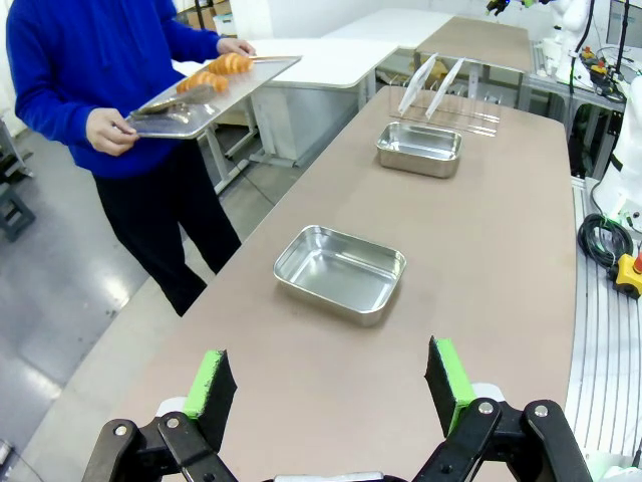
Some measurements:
How far off is the spot at pixel (78,321) from whoever took this picture? Report lengths in millimetres. No need to be exact.
1730 millimeters.
So how far away from us is the spot at pixel (552,302) in this picture? Report lengths in millimetres. No need to be exact.
509 millimeters.
How far from the camera would you say the spot at pixel (297,414) is? Report lengths in millimetres. No need to be exact.
447 millimeters.
Can you measure the spot at pixel (78,321) to the spot at pixel (418,393)? Report lengths in millimetres. No need to be exact.
2001 millimeters.
Is it the spot at pixel (79,350) or the spot at pixel (418,393) that's farther from the camera?
The spot at pixel (79,350).
